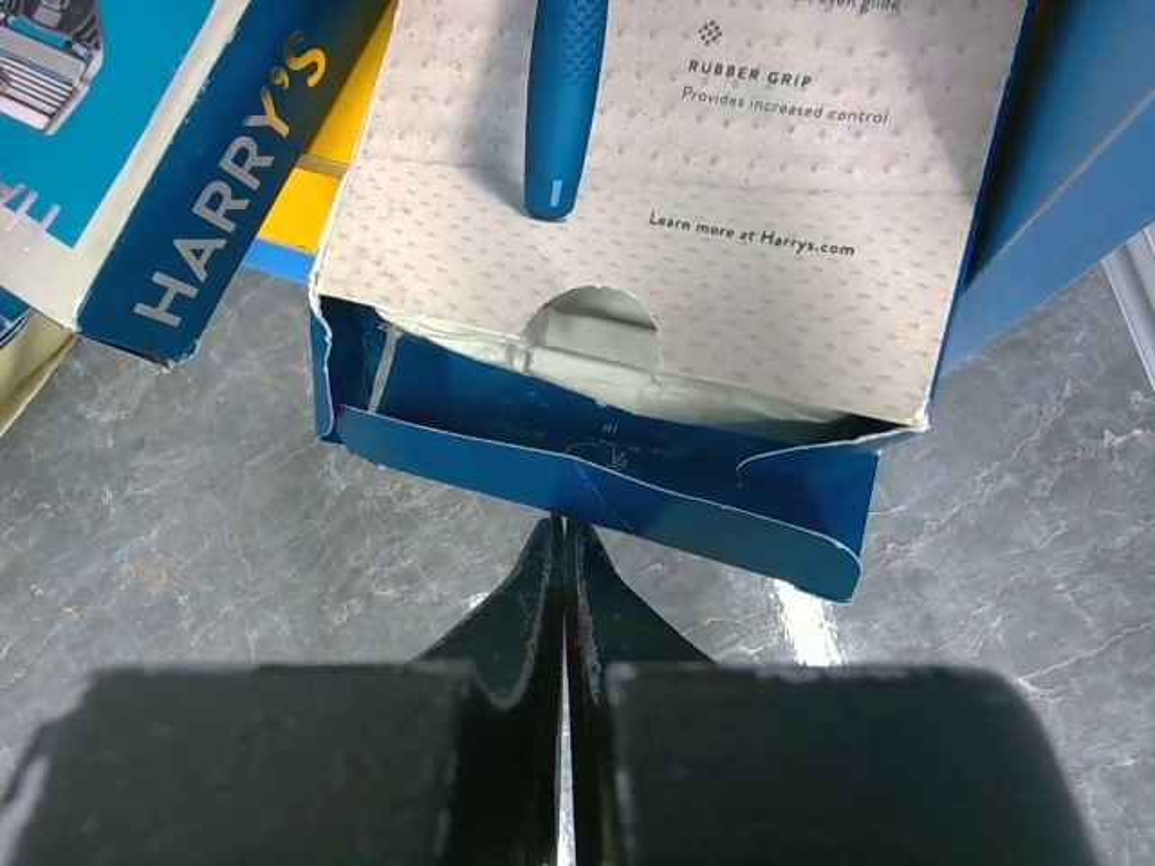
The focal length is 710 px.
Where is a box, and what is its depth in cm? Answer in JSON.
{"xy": [683, 365], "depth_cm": 12.0}
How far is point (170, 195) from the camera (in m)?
0.147
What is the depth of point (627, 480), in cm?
13.4
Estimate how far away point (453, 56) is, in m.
0.136
